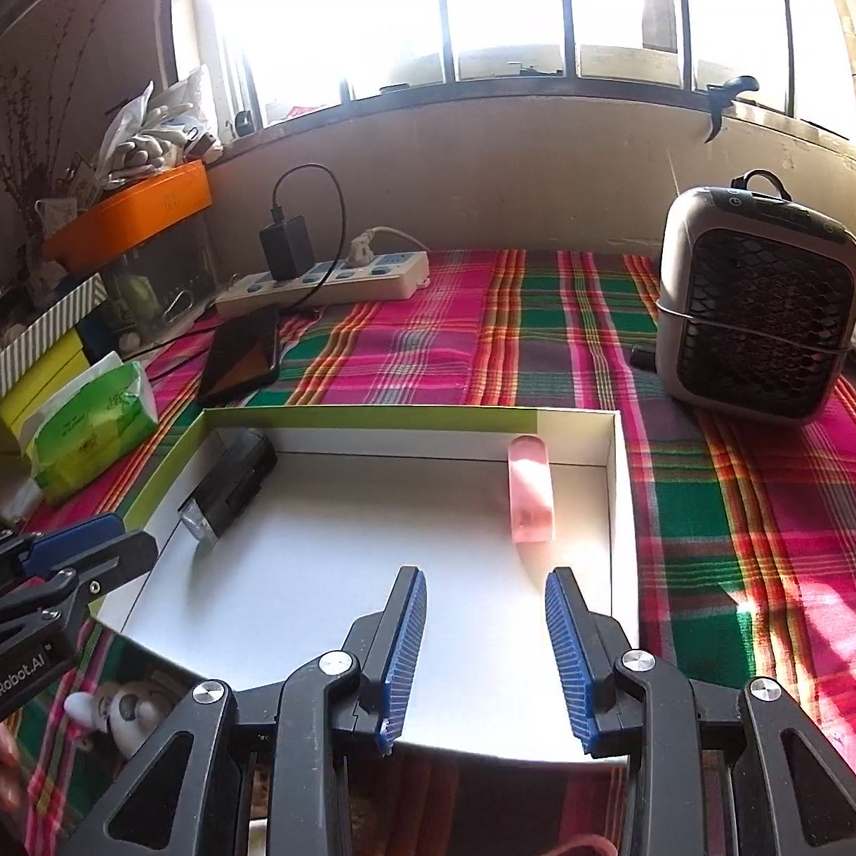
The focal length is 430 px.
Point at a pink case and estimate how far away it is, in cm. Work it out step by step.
Pixel: (532, 486)
Edge pixels: (509, 490), (552, 487)
Span in pixels = √((552 − 509)² + (490 − 487)²) = 43 px
Real span ≈ 1.8 cm
Depth = focal length × real span ÷ span in pixels = 430 × 1.8 ÷ 43 = 18.0 cm
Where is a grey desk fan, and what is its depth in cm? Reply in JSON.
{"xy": [758, 319], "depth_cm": 18.2}
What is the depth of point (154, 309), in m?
0.43
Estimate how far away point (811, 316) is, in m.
0.17
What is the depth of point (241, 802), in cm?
5.2
